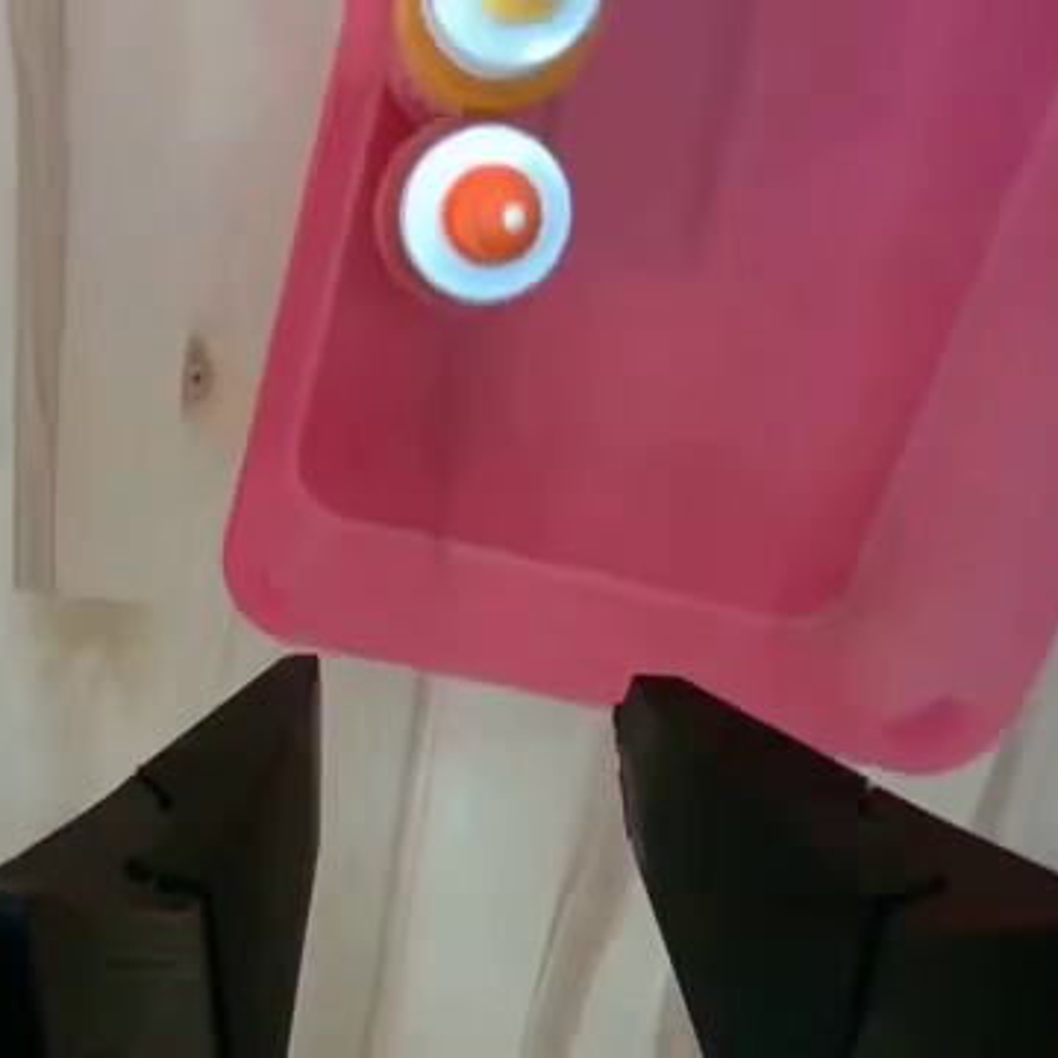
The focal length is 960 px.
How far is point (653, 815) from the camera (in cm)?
9.4
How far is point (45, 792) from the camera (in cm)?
29.2
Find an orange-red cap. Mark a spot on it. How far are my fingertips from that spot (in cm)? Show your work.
Where the fingertips would meet: at (484, 704), depth: about 11.0 cm
Orange-red cap: at (474, 218), depth: about 14.6 cm
Ahead = object depth - fingertip depth = 14.6 - 11.0 = 3.6 cm
Right of the fingertips: about 0.2 cm
Down from the fingertips: about -6.8 cm
Straight-line distance = sqrt(ahead^2 + right^2 + down^2) = sqrt(3.6^2 + 0.2^2 + (-6.8)^2) = 7.7 cm
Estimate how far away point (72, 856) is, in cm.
6.1
